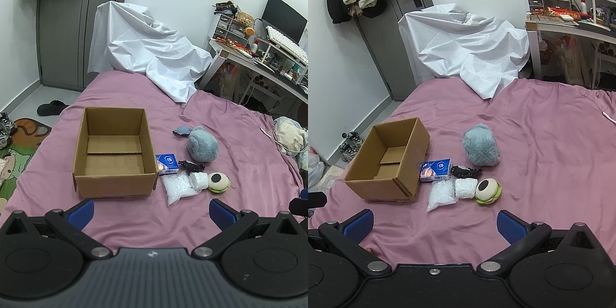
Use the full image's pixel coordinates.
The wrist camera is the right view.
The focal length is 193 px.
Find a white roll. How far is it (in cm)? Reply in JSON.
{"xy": [465, 188], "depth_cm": 37.9}
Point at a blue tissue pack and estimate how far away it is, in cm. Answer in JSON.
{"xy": [435, 170], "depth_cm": 45.1}
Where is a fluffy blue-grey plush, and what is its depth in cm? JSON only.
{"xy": [481, 145], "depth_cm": 38.5}
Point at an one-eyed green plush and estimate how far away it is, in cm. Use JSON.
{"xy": [488, 190], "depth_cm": 34.7}
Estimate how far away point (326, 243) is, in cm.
7.3
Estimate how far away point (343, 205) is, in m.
0.503
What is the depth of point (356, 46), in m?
1.368
